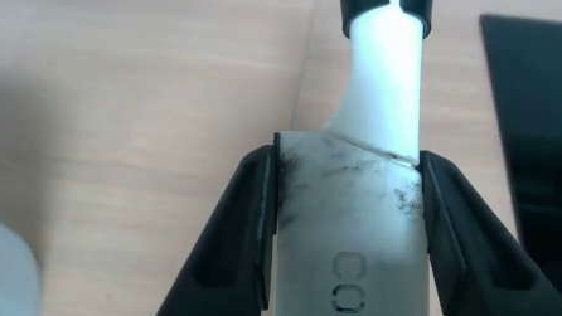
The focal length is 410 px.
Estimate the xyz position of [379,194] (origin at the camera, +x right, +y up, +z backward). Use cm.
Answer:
(2.7, -1.0, -11.0)

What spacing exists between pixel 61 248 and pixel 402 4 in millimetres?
289

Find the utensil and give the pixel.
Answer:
(384, 62)

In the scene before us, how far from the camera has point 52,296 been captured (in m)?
0.28

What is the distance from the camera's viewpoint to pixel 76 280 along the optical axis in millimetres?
291

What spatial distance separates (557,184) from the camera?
31.7 cm

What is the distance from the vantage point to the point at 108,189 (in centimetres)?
33.3

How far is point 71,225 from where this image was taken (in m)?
0.32

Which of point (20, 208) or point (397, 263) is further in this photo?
point (20, 208)

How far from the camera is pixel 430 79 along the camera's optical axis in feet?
1.30

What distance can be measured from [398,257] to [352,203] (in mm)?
20

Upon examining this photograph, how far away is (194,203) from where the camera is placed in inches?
12.70

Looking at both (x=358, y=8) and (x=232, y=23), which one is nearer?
(x=358, y=8)

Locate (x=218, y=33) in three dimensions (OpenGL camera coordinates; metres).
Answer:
(-0.064, 0.130, -0.440)

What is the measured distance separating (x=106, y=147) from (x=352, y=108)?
29.0 cm

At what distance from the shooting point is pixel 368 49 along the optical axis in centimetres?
11.9

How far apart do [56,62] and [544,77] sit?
0.48 meters

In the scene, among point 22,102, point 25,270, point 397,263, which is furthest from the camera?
point 22,102
